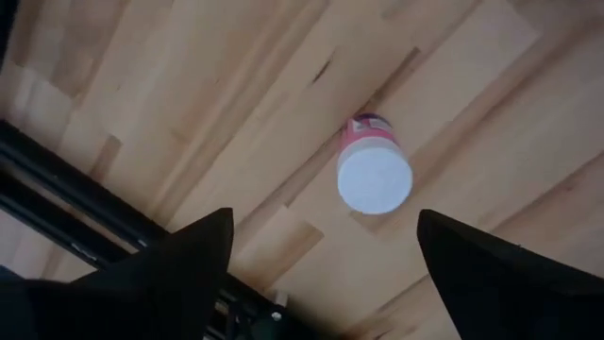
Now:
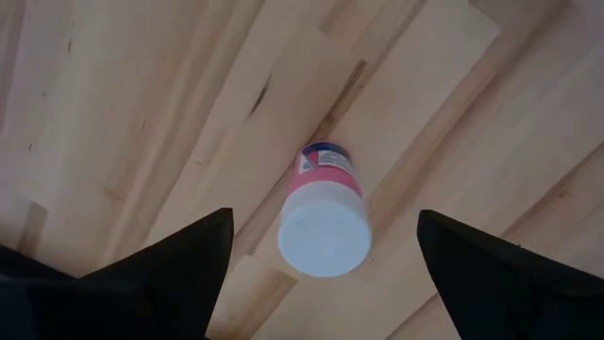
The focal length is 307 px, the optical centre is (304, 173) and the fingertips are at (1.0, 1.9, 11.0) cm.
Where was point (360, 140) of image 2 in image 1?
[403, 117]
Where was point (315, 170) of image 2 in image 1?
[368, 131]
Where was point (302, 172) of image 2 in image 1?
[356, 131]
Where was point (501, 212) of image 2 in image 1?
[511, 199]
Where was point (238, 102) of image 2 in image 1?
[303, 70]
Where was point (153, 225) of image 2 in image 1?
[210, 168]
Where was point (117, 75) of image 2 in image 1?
[204, 36]
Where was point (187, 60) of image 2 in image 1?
[265, 32]
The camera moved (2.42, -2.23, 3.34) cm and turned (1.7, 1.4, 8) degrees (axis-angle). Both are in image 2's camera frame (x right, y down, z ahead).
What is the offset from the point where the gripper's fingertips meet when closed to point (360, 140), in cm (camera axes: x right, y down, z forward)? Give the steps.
Same point in image 1: (403, 117)
Lens distortion: small
Without the rotation = (403, 117) rotated by (-1.7, -1.4, -8) degrees = (386, 114)
Shift in x = 386 - 360 = 26 px
Pixels from centre = 386 - 304 = 82 px
Depth = (focal length · move right - pixels from centre · move ahead) / shift = (307 · 2.42 - 82 · 3.34) / 26 = (742.94 - 273.88) / 26 = 469.06 / 26 = 18.0 cm
Right of the camera = (x - centre x) · depth / focal length = (360 - 304) · 18.0 / 307 = 3.3 cm
Down from the camera = (y - centre y) · depth / focal length = (140 - 173) · 18.0 / 307 = -1.9 cm
Offset = (right, down, depth) - fingertips = (3.3, -1.9, 18.0) - (1.0, 1.9, 11.0) = (2.3, -3.8, 7.0) cm
Would the fingertips close on that exact spot? no
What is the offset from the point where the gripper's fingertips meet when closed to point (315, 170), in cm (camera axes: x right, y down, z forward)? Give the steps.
Same point in image 1: (368, 131)
Lens distortion: small
Without the rotation = (368, 131) rotated by (-1.7, -1.4, -8) degrees = (354, 132)
Shift in x = 354 - 315 = 39 px
Pixels from centre = 354 - 304 = 50 px
Depth = (focal length · move right - pixels from centre · move ahead) / shift = (307 · 2.42 - 50 · 3.34) / 39 = (742.94 - 167) / 39 = 575.94 / 39 = 14.8 cm
Right of the camera = (x - centre x) · depth / focal length = (315 - 304) · 14.8 / 307 = 0.5 cm
Down from the camera = (y - centre y) · depth / focal length = (170 - 173) · 14.8 / 307 = -0.1 cm
Offset = (right, down, depth) - fingertips = (0.5, -0.1, 14.8) - (1.0, 1.9, 11.0) = (-0.5, -2.0, 3.8) cm
Would the fingertips close on that exact spot? no
